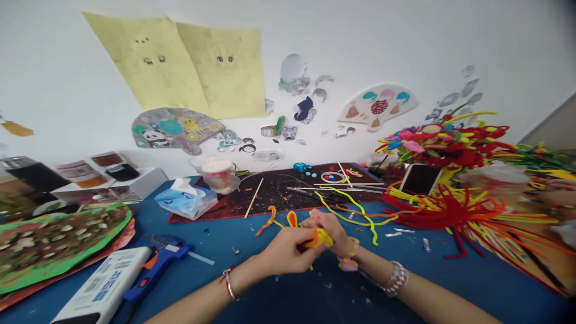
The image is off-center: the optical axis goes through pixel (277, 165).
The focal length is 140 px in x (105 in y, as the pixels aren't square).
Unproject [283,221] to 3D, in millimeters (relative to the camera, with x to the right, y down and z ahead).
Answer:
(17, 200, 385)

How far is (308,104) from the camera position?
1.726ft

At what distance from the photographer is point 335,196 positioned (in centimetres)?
46.4

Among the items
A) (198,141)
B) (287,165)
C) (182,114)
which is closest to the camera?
(182,114)

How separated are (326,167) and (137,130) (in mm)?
758

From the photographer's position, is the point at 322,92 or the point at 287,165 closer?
the point at 322,92

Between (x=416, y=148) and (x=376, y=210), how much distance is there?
25.2 centimetres

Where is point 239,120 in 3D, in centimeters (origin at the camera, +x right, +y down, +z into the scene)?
(-14.4, -22.5, 53.5)

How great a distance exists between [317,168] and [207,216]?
0.476 m

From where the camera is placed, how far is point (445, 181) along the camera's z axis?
0.555m

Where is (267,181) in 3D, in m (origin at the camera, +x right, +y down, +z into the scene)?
(-0.041, 0.085, 0.563)

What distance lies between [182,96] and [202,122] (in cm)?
11.1

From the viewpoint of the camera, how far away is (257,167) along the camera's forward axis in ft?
2.203

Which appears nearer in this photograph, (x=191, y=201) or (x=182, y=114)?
(x=191, y=201)

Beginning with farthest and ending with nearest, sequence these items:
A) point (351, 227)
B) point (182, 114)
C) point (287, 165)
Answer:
point (287, 165), point (182, 114), point (351, 227)

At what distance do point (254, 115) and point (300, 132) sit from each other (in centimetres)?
20.2

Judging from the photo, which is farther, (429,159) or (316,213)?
(429,159)

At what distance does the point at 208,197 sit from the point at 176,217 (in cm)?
11.2

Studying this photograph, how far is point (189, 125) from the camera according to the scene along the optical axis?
51.4 cm

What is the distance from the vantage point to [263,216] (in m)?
0.397

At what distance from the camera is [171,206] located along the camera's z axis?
1.320ft

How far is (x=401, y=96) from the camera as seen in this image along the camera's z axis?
55.3cm

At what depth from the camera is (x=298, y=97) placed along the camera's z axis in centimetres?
50.7
